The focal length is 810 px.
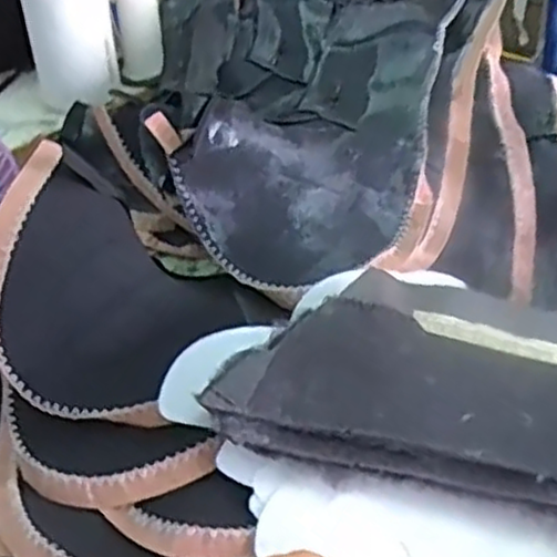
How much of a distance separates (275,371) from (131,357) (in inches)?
3.90

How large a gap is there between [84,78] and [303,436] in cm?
50.7

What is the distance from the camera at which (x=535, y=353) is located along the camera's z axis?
0.472 meters

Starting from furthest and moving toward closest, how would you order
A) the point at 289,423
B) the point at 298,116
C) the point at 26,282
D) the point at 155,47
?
the point at 155,47, the point at 298,116, the point at 26,282, the point at 289,423

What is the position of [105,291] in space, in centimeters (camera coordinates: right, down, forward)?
(-10.5, 0.8, 49.1)

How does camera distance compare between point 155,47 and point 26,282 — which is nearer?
point 26,282

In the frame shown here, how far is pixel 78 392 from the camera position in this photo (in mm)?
465

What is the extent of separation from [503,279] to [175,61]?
452 millimetres

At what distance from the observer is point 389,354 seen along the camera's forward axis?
44.9cm

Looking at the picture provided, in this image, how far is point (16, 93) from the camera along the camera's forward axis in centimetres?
84.7

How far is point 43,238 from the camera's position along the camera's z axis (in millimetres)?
485

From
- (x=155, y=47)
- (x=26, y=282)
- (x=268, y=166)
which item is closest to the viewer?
(x=26, y=282)

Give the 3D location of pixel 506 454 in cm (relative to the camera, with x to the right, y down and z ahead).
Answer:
(11.7, 9.0, 42.5)

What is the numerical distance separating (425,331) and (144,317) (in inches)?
6.61

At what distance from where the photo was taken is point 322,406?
42.3 centimetres

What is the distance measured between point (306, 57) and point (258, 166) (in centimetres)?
19.5

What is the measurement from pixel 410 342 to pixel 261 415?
0.099m

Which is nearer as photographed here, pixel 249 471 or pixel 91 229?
pixel 249 471

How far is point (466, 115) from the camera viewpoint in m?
0.601

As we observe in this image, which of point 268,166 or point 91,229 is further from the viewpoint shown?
point 268,166

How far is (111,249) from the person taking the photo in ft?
1.667

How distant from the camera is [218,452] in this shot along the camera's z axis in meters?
0.445

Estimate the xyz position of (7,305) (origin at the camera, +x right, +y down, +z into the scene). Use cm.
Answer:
(-15.6, 1.5, 46.3)
